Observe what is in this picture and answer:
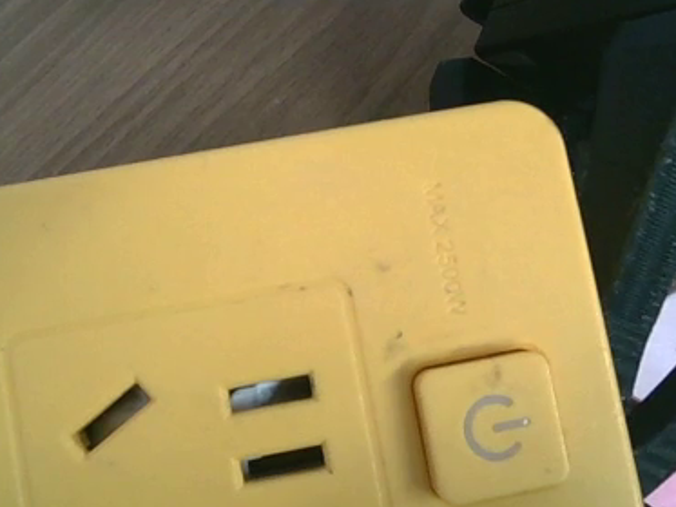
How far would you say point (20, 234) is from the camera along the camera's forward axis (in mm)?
65

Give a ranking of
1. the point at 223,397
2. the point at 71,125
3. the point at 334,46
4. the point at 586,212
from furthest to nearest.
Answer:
the point at 334,46
the point at 71,125
the point at 586,212
the point at 223,397

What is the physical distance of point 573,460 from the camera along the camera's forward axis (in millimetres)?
65

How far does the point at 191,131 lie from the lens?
0.184 metres

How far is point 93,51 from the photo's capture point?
18.3cm

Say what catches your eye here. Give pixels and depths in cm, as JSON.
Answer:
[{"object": "yellow plug", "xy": [301, 430], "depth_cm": 6.3}]

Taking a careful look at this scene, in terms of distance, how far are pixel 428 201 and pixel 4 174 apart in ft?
0.453

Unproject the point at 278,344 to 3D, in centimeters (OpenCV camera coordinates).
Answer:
(-0.5, 0.8, 6.4)

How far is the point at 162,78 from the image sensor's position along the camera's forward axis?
0.186 meters

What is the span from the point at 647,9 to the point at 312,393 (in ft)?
0.238

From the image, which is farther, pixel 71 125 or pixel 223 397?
pixel 71 125

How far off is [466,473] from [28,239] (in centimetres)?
4.5

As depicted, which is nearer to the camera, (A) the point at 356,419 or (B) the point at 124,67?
(A) the point at 356,419

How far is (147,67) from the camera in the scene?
185 mm

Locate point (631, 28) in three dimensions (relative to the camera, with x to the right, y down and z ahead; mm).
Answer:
(41, -32, 100)

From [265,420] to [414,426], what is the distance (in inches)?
0.52

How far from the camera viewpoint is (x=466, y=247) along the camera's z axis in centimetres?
6.7

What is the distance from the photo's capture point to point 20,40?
179 mm
